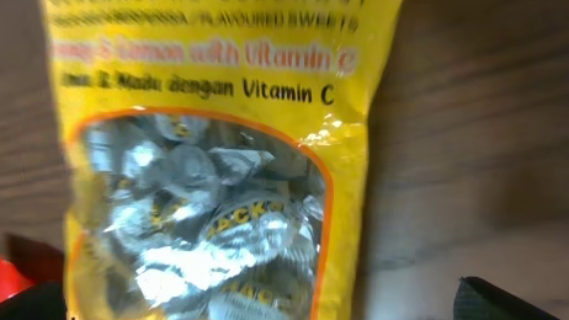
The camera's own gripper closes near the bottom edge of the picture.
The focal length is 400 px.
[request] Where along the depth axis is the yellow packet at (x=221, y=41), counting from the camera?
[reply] 9.9 centimetres
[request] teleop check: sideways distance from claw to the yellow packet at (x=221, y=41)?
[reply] left: 0.8 centimetres
